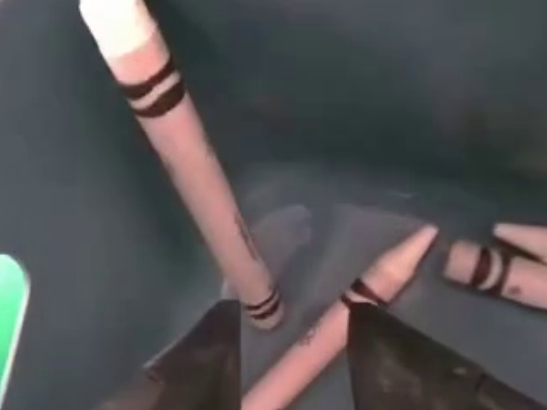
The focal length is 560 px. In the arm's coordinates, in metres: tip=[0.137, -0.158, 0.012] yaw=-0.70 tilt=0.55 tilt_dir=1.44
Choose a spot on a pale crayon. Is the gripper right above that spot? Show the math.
Pale crayon: pixel (296, 364)
Going straight down, the gripper lands at: (314, 320)
Error right in the picture ≈ -0.004 m
Error up in the picture ≈ -0.010 m
Picture right, in the arm's axes = (cos(yaw), sin(yaw)) = (cos(-0.70), sin(-0.70)) = (0.765, -0.644)
Picture up, in the arm's axes = (-sin(yaw), cos(yaw)) = (0.644, 0.765)
Move = error right · picture right + error up · picture up = -0.004 · (0.765, -0.644) + (-0.010) · (0.644, 0.765) = (-0.010, -0.005) m
New position = tip + move = (0.137, -0.158) + (-0.010, -0.005) = (0.127, -0.163) m
Distance to move = √((-0.010)² + (-0.005)²) = 0.011 m
Lined up (within 0.02 m)? 0.011 < 0.02, so yes
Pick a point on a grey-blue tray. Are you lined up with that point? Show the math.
Grey-blue tray: pixel (88, 224)
Going straight down, the gripper lands at: (314, 320)
Error right in the picture ≈ -0.037 m
Error up in the picture ≈ 0.020 m
Picture right, in the arm's axes = (cos(yaw), sin(yaw)) = (cos(-0.70), sin(-0.70)) = (0.765, -0.644)
Picture up, in the arm's axes = (-sin(yaw), cos(yaw)) = (0.644, 0.765)
Move = error right · picture right + error up · picture up = -0.037 · (0.765, -0.644) + 0.020 · (0.644, 0.765) = (-0.015, 0.039) m
New position = tip + move = (0.137, -0.158) + (-0.015, 0.039) = (0.122, -0.119) m
Distance to move = √((-0.015)² + 0.039²) = 0.042 m
Lined up (within 0.02 m)? 0.042 ≥ 0.02, so no
